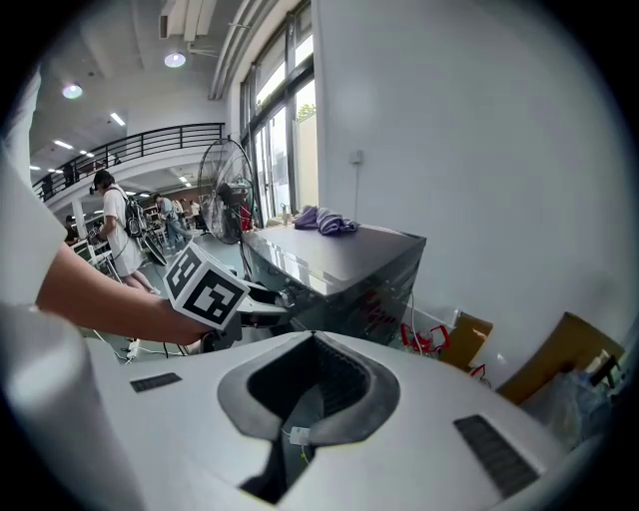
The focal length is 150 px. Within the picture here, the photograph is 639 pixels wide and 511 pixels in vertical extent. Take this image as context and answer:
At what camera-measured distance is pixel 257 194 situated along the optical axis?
10.231 ft

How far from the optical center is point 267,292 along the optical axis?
296mm

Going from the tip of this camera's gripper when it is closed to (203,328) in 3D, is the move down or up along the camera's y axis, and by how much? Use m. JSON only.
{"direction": "down", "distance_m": 0.039}

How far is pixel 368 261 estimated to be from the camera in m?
0.32

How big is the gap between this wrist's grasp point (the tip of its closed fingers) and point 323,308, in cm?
11.8

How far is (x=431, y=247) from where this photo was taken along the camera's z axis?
685 mm

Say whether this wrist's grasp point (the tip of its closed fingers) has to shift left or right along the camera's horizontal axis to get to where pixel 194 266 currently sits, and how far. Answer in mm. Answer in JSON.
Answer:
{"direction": "left", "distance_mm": 123}

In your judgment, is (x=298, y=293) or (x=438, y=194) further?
(x=438, y=194)

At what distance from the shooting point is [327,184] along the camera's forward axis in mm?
1138

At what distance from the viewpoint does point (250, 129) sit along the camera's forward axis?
2.53 m

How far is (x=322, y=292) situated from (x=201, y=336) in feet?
0.62

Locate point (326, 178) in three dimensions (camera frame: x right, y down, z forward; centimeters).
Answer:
(7.8, -63.3, 112.3)

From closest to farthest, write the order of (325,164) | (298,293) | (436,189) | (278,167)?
1. (298,293)
2. (436,189)
3. (325,164)
4. (278,167)

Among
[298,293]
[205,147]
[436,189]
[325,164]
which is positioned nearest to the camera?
[298,293]

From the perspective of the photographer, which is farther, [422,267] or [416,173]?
[422,267]

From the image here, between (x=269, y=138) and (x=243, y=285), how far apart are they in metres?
3.09

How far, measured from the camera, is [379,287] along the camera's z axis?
0.32 metres

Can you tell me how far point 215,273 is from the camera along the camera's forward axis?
0.14m

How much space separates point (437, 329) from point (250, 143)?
13.447ft

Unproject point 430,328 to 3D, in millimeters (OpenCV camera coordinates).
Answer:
(508, 320, 546)

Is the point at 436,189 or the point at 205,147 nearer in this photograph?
the point at 436,189

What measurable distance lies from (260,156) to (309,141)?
1.65 m

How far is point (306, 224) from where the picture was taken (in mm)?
674

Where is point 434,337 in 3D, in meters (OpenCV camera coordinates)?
(0.509, 0.348, 0.511)

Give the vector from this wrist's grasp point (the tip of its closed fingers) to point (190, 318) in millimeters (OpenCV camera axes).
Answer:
(-144, 20, 35)

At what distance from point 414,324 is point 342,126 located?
128.2 centimetres

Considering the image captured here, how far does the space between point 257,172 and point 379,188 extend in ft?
9.88
